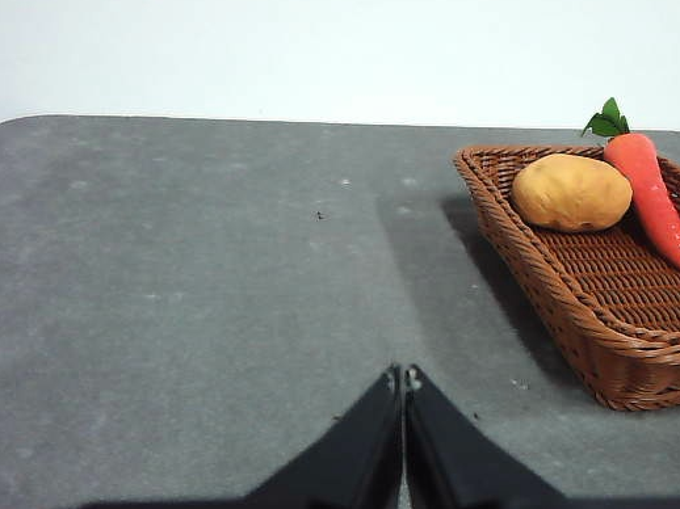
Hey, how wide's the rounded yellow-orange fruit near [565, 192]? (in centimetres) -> 5.9 centimetres
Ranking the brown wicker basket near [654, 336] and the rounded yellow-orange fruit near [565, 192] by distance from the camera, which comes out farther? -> the rounded yellow-orange fruit
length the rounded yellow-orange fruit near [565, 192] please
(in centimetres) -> 9.1 centimetres
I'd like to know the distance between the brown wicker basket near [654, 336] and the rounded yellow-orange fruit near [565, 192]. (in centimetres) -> 20.7 centimetres
